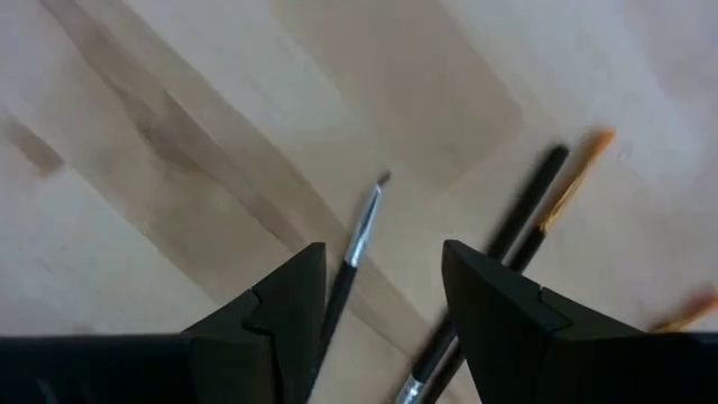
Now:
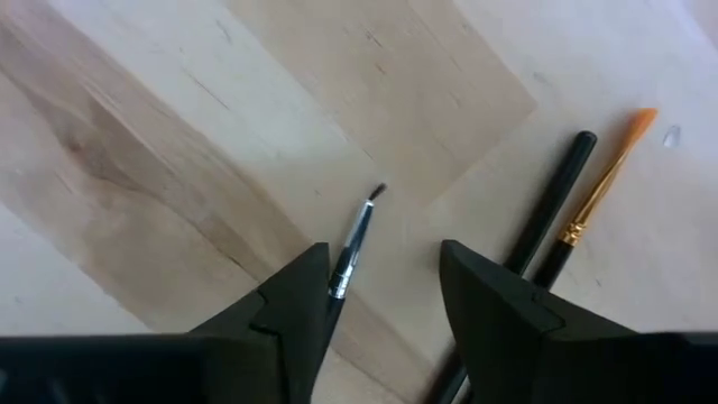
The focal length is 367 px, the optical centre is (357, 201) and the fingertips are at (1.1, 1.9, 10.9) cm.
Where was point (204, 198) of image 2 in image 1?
[252, 182]
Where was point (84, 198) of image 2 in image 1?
[151, 174]
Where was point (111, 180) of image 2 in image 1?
[176, 162]
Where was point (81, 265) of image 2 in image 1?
[144, 231]
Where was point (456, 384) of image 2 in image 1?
[447, 339]
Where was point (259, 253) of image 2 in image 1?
[296, 227]
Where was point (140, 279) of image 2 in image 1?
[194, 244]
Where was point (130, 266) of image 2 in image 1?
[186, 233]
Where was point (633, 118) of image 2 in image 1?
[597, 138]
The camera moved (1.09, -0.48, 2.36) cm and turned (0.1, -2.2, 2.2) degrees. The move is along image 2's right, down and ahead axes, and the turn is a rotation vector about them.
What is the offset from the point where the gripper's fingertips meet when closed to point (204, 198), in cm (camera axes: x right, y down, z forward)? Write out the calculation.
Same point in image 1: (252, 182)
Lens distortion: small
With the camera's turn undone = (252, 182) rotated by (-0.1, 2.2, -2.2) degrees = (266, 187)
Disparity in x = 266 − 204 = 62 px
Pixels from centre = 266 − 357 = -91 px
Depth = (focal length × move right − pixels from centre × move ahead) ÷ disparity = (367 × 1.09 − (-91) × 2.36) ÷ 62 = (400.03 − (-214.76)) ÷ 62 = 614.79 ÷ 62 = 9.9 cm
Right of the camera = (x − centre x) × depth ÷ focal length = (204 − 357) × 9.9 ÷ 367 = -4.1 cm
Down from the camera = (y − centre y) × depth ÷ focal length = (198 − 201) × 9.9 ÷ 367 = -0.1 cm
From the fingertips = (right, down, depth) − fingertips = (-4.1, -0.1, 9.9) − (1.1, 1.9, 10.9) = (-5.2, -2.0, -1.0) cm
If I closed now, would that point be between the fingertips? no
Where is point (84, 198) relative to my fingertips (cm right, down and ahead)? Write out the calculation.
Same point in image 1: (151, 174)
Lens distortion: small
With the camera's turn undone = (151, 174) rotated by (-0.1, 2.2, -2.2) degrees = (168, 183)
Disparity in x = 168 − 84 = 84 px
Pixels from centre = 168 − 357 = -189 px
Depth = (focal length × move right − pixels from centre × move ahead) ÷ disparity = (367 × 1.09 − (-189) × 2.36) ÷ 84 = (400.03 − (-446.04)) ÷ 84 = 846.07 ÷ 84 = 10.1 cm
Right of the camera = (x − centre x) × depth ÷ focal length = (84 − 357) × 10.1 ÷ 367 = -7.5 cm
Down from the camera = (y − centre y) × depth ÷ focal length = (198 − 201) × 10.1 ÷ 367 = -0.1 cm
From the fingertips = (right, down, depth) − fingertips = (-7.5, -0.1, 10.1) − (1.1, 1.9, 10.9) = (-8.6, -2.0, -0.8) cm
If I closed now, would that point be between the fingertips? no
